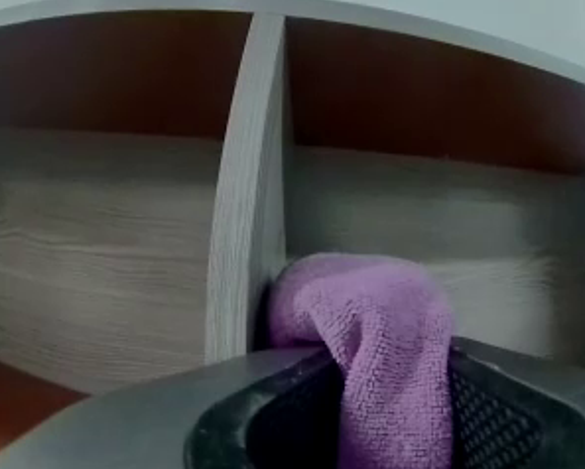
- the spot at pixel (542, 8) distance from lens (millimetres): 227
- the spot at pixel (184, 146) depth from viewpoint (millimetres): 227
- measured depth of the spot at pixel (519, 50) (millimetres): 86
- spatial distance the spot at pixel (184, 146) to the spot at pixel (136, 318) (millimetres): 129
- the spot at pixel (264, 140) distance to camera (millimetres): 92
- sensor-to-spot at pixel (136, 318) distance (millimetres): 218
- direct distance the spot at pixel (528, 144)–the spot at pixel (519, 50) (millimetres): 110
